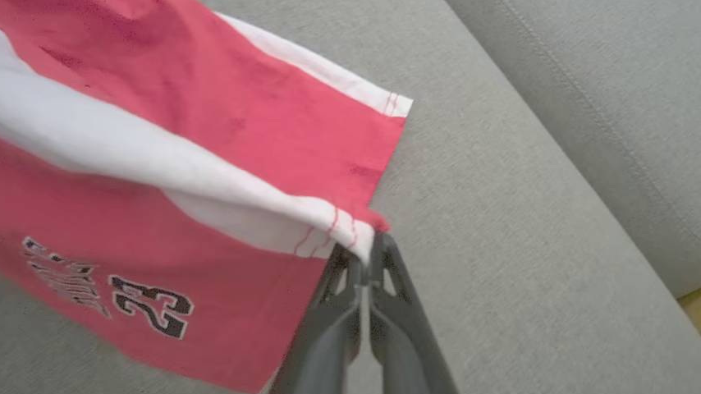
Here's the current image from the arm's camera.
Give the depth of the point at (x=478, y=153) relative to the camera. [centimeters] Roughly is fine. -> The camera is 32 centimeters from the point at (x=478, y=153).
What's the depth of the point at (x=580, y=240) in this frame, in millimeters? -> About 330 millimeters.
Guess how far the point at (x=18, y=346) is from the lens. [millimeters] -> The depth is 195 millimeters.
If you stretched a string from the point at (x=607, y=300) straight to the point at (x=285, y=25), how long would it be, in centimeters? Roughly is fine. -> Looks like 33 centimeters.
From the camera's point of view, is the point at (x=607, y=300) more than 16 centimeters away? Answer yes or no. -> yes
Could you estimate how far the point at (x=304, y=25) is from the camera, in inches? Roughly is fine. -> Approximately 13 inches.
